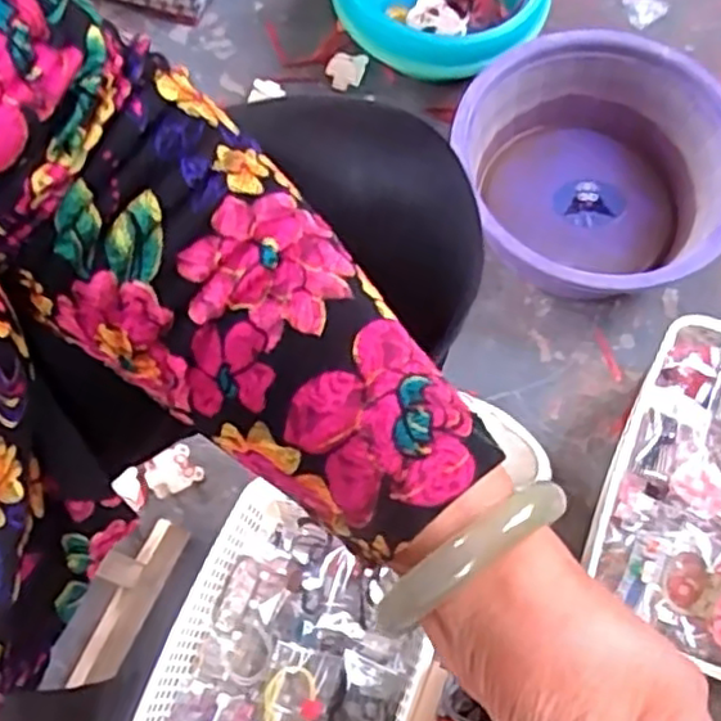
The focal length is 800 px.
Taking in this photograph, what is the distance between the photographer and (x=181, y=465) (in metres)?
0.78

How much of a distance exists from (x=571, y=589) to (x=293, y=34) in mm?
916

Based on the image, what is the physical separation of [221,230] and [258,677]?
501 mm

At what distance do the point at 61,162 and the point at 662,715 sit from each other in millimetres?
256

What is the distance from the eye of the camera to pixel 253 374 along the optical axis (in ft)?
0.88

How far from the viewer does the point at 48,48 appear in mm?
262

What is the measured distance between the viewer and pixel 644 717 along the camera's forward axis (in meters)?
0.23

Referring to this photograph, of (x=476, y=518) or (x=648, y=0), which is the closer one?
(x=476, y=518)

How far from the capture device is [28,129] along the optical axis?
0.26m

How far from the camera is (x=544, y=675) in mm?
223

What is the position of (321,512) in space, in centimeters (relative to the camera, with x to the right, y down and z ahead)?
(-1.3, 5.2, 27.5)

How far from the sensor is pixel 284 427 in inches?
10.44

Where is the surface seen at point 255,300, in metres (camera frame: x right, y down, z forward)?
(-0.035, -0.020, 0.270)

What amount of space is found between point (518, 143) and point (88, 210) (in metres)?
0.71

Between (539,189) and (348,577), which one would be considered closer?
(348,577)

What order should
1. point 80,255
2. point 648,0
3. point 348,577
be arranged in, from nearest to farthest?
1. point 80,255
2. point 348,577
3. point 648,0

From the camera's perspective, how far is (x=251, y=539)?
0.72 metres

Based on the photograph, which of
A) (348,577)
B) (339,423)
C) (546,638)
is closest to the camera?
(546,638)

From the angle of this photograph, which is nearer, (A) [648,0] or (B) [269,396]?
(B) [269,396]

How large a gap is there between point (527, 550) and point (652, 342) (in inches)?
25.25

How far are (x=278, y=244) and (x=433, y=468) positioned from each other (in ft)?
0.31

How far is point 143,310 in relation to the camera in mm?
281

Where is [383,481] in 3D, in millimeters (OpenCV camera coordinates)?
(7, 38, 249)
